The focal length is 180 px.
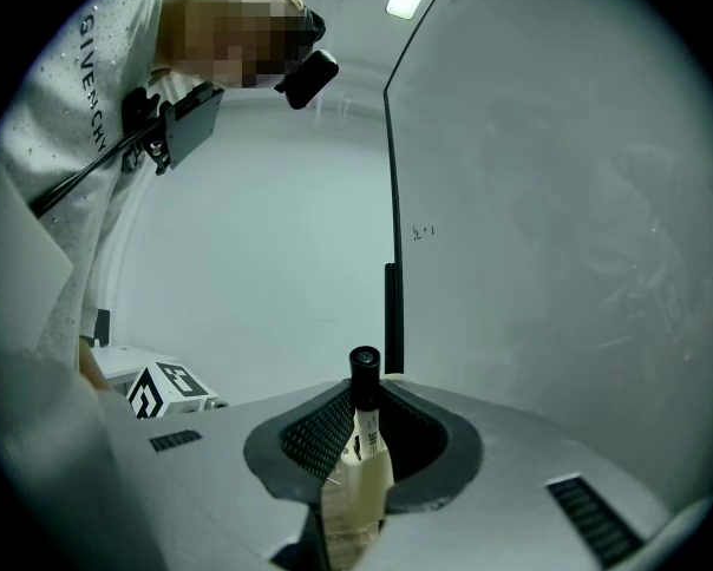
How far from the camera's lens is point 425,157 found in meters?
0.213

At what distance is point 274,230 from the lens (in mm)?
1181

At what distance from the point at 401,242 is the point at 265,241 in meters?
1.163

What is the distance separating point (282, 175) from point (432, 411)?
1.626 m

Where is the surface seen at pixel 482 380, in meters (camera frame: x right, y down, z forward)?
(0.101, 0.077, 0.114)

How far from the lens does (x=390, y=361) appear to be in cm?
25.4

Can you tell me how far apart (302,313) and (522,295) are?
1.190 meters

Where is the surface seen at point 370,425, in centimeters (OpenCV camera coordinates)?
(0.9, 9.8, 10.5)

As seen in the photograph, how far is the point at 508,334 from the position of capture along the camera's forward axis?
0.101m

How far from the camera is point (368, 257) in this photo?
1313 millimetres

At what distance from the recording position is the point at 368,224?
1.340m

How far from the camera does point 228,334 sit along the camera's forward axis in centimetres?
103.9

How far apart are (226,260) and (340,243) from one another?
821 millimetres

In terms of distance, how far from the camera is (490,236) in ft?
0.398

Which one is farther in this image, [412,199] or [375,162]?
[375,162]

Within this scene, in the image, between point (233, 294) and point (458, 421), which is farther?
point (233, 294)

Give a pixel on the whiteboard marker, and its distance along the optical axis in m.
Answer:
(364, 431), 0.108 m

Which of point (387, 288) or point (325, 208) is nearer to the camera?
point (387, 288)
